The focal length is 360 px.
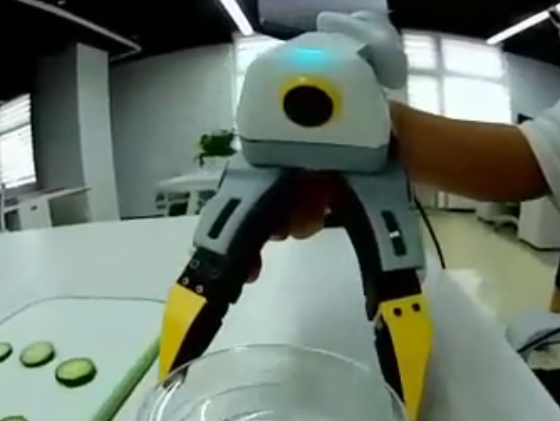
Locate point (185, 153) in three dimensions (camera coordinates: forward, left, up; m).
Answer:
(4.791, 1.300, 0.821)

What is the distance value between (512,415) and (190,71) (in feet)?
16.967

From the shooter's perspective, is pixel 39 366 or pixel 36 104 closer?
pixel 39 366

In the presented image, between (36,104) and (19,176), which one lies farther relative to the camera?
(19,176)

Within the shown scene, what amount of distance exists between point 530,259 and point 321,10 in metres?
2.999

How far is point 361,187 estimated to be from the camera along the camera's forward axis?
18.1 cm

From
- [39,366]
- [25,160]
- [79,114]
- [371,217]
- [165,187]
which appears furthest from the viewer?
[25,160]

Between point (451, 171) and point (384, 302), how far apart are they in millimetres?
183

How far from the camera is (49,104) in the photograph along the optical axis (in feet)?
11.958

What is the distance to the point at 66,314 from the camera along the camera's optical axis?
290mm

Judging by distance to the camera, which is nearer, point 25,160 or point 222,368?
point 222,368

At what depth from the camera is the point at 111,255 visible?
1.696 feet

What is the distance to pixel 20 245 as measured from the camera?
67.2cm

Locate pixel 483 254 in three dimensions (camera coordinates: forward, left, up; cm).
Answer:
(287.7, -188.2, -32.8)

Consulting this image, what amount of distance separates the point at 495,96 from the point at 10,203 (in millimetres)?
5971

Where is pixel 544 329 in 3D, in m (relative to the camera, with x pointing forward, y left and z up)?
(0.328, -0.327, -0.127)

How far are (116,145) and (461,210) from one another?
16.777 ft

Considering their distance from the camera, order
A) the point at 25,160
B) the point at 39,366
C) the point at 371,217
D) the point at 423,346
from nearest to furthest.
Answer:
the point at 423,346
the point at 371,217
the point at 39,366
the point at 25,160

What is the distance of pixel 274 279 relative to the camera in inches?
14.96

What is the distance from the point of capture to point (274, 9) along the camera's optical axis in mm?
757

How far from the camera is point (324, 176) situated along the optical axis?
20.7 centimetres

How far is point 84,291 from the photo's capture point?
1.198 ft

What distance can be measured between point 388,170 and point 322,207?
55 mm
